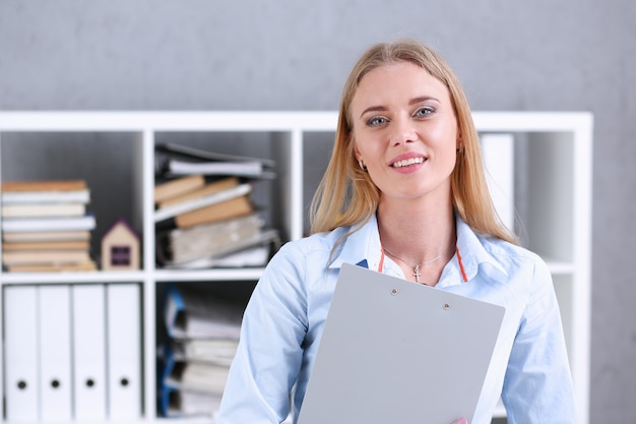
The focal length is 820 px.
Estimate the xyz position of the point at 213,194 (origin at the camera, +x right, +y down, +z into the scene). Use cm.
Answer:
(-27, -5, 215)

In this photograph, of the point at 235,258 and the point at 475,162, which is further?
the point at 235,258

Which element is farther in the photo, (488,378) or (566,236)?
(566,236)

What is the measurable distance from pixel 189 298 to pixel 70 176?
0.58m

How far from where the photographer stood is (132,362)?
7.02ft

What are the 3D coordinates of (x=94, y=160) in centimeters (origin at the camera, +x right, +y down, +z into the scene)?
(-68, -16, 250)

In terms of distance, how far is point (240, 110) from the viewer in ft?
8.36

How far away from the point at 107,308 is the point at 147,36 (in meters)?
0.86

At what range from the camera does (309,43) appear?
2.58m

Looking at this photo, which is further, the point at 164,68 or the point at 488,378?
the point at 164,68

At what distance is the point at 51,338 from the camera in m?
2.11

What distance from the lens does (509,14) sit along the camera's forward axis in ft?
8.79

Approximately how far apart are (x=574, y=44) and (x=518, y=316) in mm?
1680

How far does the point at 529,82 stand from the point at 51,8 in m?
1.52

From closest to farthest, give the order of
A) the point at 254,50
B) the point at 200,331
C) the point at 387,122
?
the point at 387,122 < the point at 200,331 < the point at 254,50

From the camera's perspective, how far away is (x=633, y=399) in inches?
110

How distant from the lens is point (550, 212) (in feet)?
7.89

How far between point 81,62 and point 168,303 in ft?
2.56

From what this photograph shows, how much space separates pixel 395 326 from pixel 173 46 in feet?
5.45

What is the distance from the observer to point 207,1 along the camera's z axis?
8.30 feet

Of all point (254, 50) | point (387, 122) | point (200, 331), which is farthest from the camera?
point (254, 50)

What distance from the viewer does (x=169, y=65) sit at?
2.51 meters

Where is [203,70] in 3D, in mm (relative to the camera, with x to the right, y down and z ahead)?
(-351, -434, 2529)
